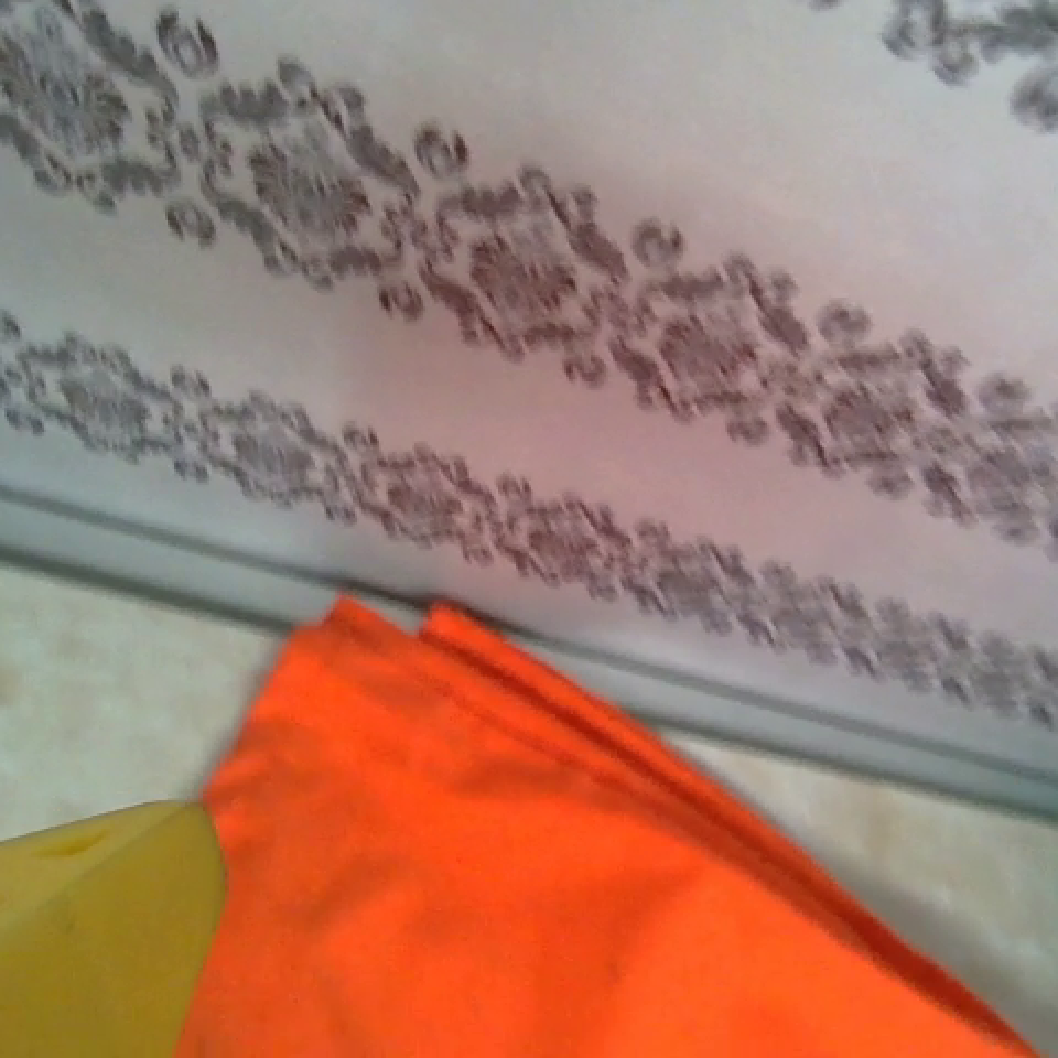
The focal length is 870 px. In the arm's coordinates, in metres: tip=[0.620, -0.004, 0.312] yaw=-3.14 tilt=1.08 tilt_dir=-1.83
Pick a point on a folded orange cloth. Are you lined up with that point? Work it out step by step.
Folded orange cloth: at (552, 882)
Going straight down, the gripper lands at: (306, 1003)
Gap right in the image ≈ 0.084 m
Gap up in the image ≈ 0.046 m
Image right, in the arm's axes = (cos(yaw), sin(yaw)) = (cos(-3.14), sin(-3.14)) = (-1.000, -0.002)
Image up, in the arm's axes = (-sin(yaw), cos(yaw)) = (0.002, -1.000)
Move = gap right × image right + gap up × image up = 0.084 × (-1.000, -0.002) + 0.046 × (0.002, -1.000) = (-0.084, -0.046) m
Goal = tip + move = (0.620, -0.004) + (-0.084, -0.046) = (0.536, -0.050) m
Length of the move = √((-0.084)² + (-0.046)²) = 0.096 m
Lined up (within 0.02 m)? 0.096 ≥ 0.02, so no
